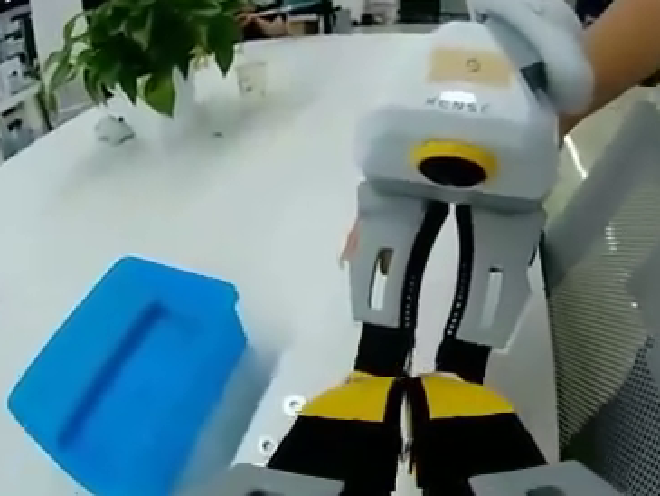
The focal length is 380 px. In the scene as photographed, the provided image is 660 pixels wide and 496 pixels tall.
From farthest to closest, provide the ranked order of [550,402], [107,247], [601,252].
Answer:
[107,247], [601,252], [550,402]

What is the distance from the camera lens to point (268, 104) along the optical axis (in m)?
0.746

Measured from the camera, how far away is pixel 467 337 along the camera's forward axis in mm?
149

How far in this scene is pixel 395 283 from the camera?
0.541ft

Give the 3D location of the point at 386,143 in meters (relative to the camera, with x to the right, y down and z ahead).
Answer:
(0.018, -0.033, 0.119)

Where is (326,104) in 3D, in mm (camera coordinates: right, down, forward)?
(-13, -278, 710)

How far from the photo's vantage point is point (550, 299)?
1.039ft

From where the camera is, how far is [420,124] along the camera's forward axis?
0.353 feet

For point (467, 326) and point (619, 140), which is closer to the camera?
point (467, 326)

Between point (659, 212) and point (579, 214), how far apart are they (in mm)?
88

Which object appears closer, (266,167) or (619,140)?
(619,140)

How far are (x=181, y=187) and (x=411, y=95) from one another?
17.63 inches

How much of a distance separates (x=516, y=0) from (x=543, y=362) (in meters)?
0.228

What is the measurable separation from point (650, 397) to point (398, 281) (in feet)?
0.620

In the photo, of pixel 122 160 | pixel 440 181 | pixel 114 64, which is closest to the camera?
pixel 440 181

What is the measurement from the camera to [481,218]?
6.01 inches

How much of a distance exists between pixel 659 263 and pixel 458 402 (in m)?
0.229

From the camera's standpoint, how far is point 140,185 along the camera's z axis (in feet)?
1.676

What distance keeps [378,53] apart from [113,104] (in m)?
0.841

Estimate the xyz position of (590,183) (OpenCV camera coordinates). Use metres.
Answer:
(0.228, -0.053, 0.277)

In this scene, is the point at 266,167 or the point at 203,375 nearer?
the point at 203,375

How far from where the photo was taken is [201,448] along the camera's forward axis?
21.3 cm

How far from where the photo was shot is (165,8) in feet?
1.481
